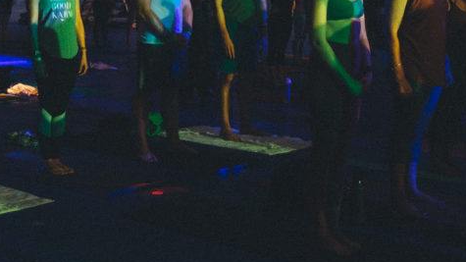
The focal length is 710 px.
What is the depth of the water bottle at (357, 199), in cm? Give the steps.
Edges: (357, 175), (357, 223)
Physical span: about 32.6 cm
Apparent span = 223 - 175 = 48 px
Depth = focal length * physical span / apparent span = 710 * 32.6 / 48 = 482.2 cm
